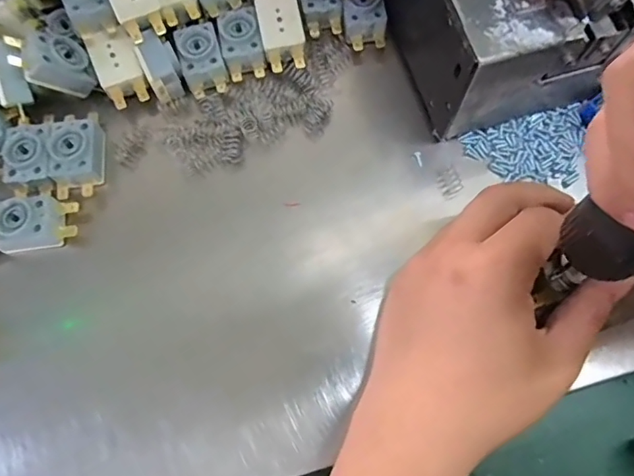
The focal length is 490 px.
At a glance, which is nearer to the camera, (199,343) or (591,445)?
(591,445)

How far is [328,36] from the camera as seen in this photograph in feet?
1.075

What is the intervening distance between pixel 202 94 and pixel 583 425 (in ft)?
0.987

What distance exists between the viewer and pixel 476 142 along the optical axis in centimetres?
30.2

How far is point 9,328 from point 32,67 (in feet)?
0.517

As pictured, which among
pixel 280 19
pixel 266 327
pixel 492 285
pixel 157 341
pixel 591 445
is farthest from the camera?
pixel 266 327

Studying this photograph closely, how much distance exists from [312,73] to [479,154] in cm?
11.9

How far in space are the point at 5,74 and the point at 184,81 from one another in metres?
0.104

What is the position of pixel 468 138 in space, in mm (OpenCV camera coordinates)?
(94, -61, 303)

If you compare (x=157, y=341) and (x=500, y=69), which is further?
(x=157, y=341)

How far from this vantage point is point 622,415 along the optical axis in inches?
10.80

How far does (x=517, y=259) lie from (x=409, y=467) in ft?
0.320

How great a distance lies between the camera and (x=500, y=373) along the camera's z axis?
0.201 meters

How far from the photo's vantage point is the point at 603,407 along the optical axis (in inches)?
10.89

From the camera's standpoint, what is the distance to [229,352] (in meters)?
0.422

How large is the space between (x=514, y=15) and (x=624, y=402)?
0.719 ft

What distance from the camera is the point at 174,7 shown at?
31.6 centimetres

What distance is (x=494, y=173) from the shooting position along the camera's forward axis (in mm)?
298

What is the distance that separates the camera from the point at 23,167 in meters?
0.288

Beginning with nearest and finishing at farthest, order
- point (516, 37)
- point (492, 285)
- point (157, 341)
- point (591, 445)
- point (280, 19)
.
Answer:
point (492, 285)
point (516, 37)
point (591, 445)
point (280, 19)
point (157, 341)

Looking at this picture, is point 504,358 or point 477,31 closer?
point 504,358

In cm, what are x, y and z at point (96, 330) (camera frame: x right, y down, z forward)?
(-15.9, 6.7, 35.1)

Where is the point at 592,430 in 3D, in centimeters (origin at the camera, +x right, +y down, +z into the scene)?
(15.5, 10.8, 27.3)
